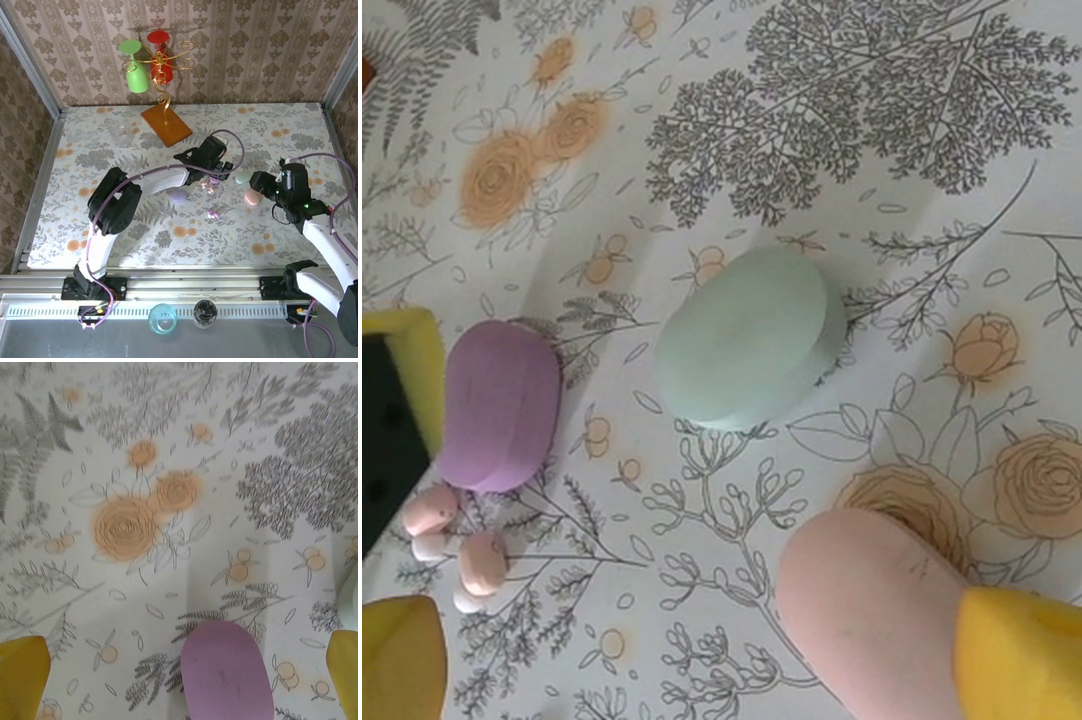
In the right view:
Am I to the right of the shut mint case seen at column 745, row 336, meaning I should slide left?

nope

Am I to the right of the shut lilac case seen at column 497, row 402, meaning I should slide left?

yep

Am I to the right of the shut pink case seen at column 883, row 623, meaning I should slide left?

nope

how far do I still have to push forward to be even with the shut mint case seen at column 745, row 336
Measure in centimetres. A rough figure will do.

13 cm

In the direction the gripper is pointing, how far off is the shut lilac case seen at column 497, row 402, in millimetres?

158 mm

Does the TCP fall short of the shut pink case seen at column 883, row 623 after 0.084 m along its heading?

nope

